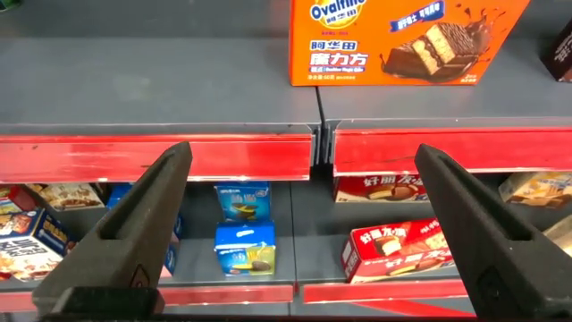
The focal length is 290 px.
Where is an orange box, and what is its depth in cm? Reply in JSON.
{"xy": [407, 40], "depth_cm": 23.4}
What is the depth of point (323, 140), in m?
0.24
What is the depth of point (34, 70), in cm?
27.1
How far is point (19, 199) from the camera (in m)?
0.57
